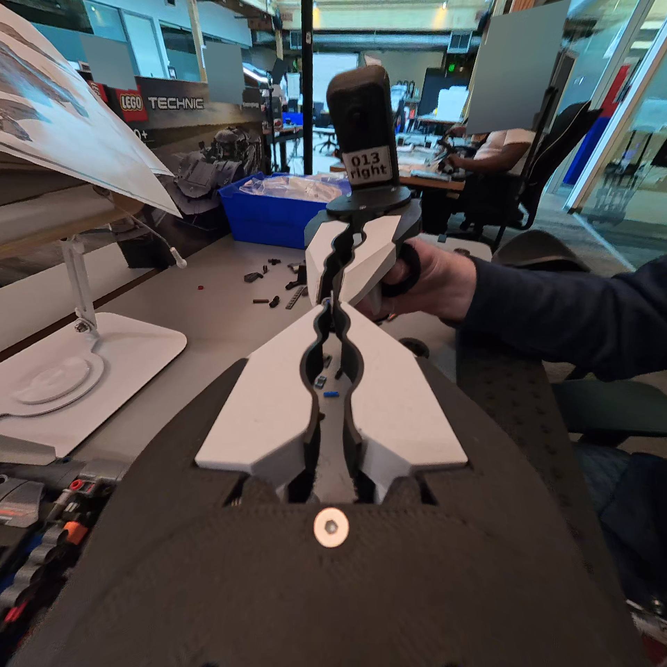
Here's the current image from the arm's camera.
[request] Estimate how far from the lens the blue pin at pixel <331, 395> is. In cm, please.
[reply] That's 30.3 cm.
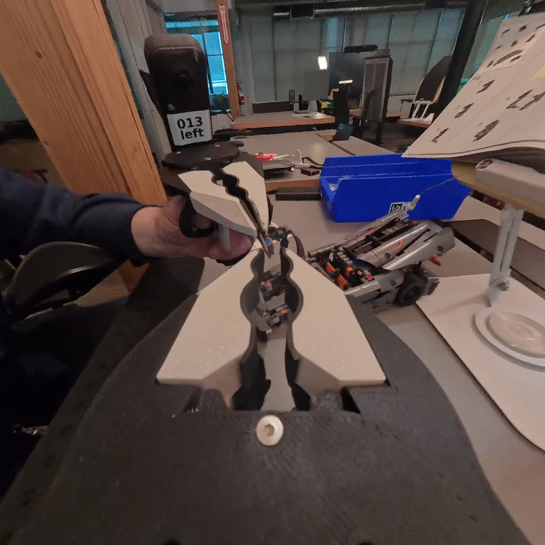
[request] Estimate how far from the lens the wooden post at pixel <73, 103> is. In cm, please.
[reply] That's 48.7 cm.
